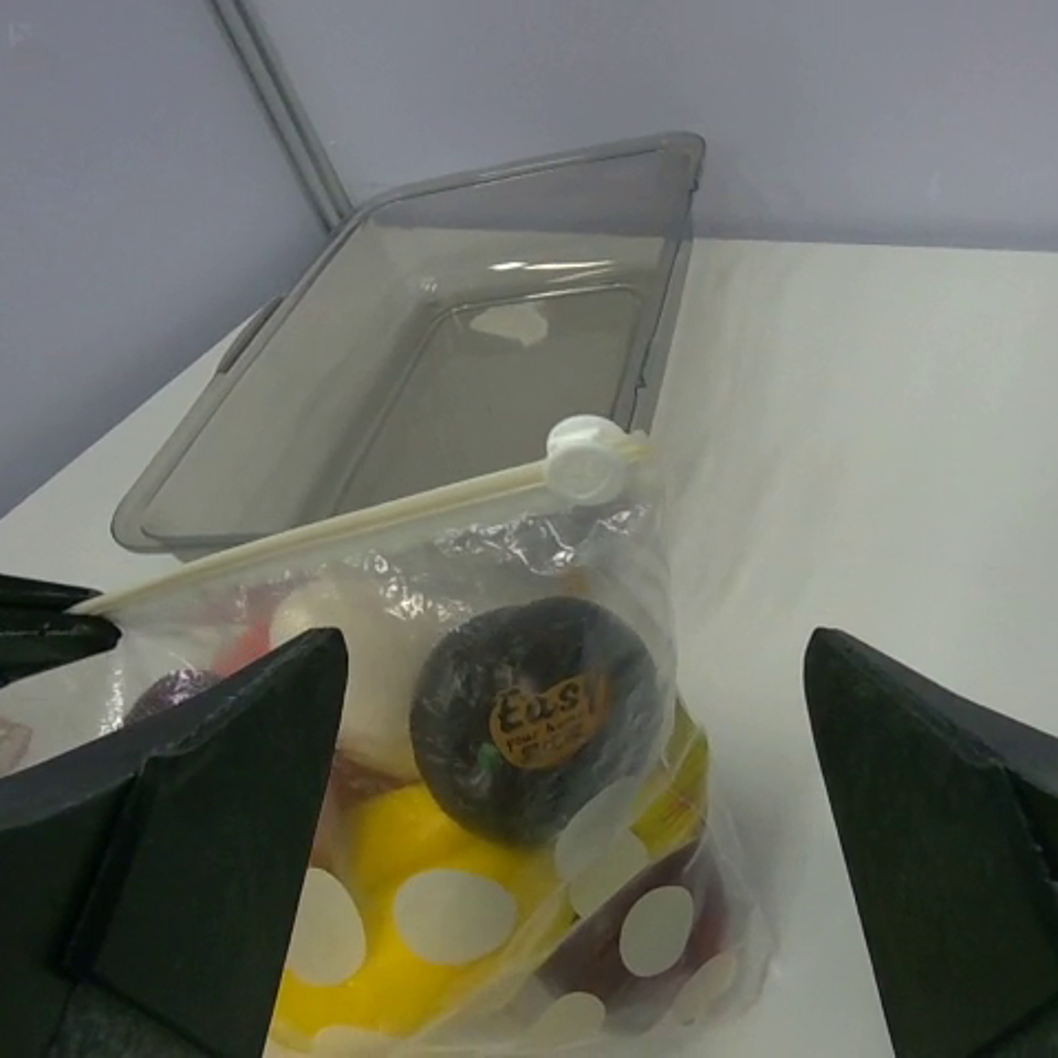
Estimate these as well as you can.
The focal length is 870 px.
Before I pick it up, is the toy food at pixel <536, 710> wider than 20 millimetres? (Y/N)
Y.
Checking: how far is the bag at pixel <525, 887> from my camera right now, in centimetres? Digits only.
21.2
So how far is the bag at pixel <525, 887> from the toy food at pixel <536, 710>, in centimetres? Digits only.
5.0
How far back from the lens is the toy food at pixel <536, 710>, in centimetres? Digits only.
19.5
